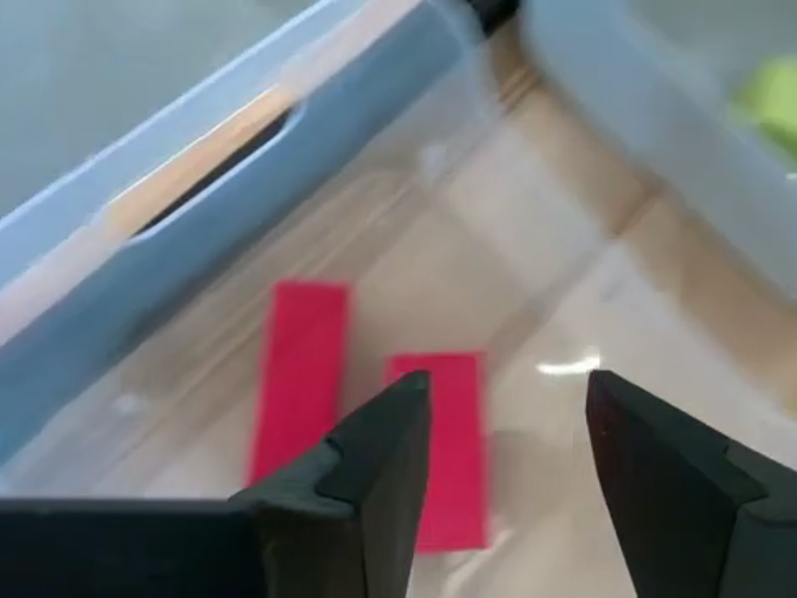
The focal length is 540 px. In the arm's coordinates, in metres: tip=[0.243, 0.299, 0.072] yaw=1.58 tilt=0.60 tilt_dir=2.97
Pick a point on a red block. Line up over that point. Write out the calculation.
Red block: at (457, 500)
Spot straight below the gripper: (478, 411)
Error right in the image ~ -0.006 m
Error up in the image ~ -0.028 m
Image right, in the arm's axes = (cos(yaw), sin(yaw)) = (cos(1.58), sin(1.58)) = (-0.009, 1.000)
Image up, in the arm's axes = (-sin(yaw), cos(yaw)) = (-1.000, -0.009)
Move = error right * image right + error up * image up = -0.006 * (-0.009, 1.000) + (-0.028) * (-1.000, -0.009) = (0.028, -0.006) m
Target = tip + move = (0.243, 0.299) + (0.028, -0.006) = (0.271, 0.293) m
Distance to move = sqrt(0.028**2 + (-0.006)**2) = 0.029 m
Lined up already (within 0.02 m)? 0.029 >= 0.02, so no
